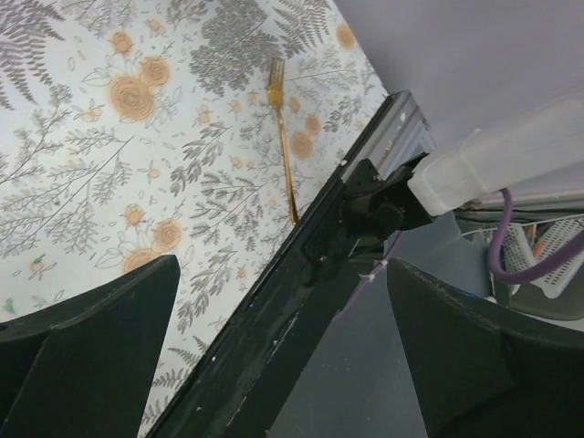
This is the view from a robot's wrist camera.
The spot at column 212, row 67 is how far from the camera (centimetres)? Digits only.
41.4

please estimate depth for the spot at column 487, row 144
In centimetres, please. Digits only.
32.0

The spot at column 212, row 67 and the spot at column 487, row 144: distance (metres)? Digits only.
0.304

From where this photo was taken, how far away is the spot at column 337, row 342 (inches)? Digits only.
19.8

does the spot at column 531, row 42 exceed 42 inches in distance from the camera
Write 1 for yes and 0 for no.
0

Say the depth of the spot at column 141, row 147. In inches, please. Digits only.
14.1

